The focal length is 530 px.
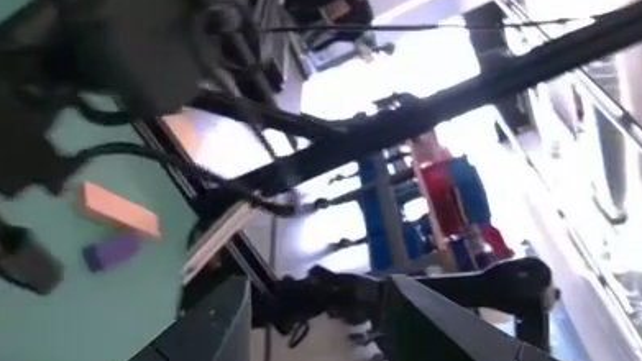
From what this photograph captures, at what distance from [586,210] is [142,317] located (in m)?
4.55

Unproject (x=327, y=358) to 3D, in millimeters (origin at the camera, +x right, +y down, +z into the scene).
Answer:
(39, 1212, 3574)

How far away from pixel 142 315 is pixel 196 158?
0.27 meters

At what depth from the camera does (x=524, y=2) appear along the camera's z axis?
14.446ft

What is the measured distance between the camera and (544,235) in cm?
459.0

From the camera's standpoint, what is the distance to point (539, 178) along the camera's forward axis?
15.378 feet

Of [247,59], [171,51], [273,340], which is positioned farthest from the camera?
[273,340]

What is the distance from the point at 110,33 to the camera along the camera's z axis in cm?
19.8

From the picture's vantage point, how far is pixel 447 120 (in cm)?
64.6

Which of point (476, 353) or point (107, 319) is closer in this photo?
point (476, 353)

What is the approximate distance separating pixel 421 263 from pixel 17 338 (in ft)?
12.29

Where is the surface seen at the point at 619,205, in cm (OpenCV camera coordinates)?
(221.7, 19.9, 420.4)

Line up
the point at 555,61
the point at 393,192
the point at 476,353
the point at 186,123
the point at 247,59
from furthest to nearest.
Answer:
the point at 393,192 → the point at 247,59 → the point at 186,123 → the point at 555,61 → the point at 476,353

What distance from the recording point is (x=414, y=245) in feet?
13.45

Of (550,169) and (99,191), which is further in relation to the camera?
(550,169)

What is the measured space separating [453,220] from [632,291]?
154.1 centimetres

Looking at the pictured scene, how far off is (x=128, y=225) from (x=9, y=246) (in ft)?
0.96

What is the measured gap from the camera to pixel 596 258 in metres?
4.42

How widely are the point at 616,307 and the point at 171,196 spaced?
179.64 inches

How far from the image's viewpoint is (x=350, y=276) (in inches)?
33.60

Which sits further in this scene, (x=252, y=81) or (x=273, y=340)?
(x=273, y=340)

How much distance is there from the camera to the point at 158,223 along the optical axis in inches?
23.93

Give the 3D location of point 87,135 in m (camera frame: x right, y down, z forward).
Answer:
(-0.244, -0.048, 0.538)
